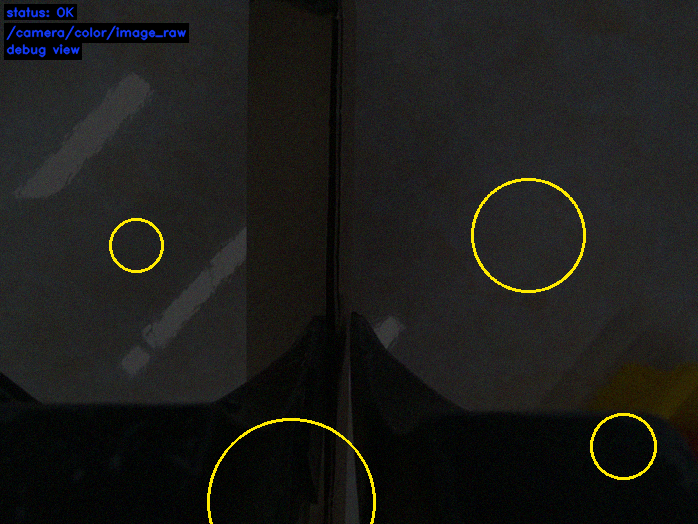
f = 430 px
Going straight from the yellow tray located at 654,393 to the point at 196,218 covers thirty-one centimetres.
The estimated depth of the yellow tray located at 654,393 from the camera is twenty-seven centimetres.
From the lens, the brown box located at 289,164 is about fifteen centimetres away.
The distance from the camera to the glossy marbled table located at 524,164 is thirty centimetres.
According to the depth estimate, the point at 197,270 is twenty-eight centimetres from the camera.
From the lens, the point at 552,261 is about thirty-one centimetres away.
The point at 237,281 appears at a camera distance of twenty-eight centimetres.
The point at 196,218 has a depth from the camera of twenty-eight centimetres.
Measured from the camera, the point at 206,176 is twenty-seven centimetres away.
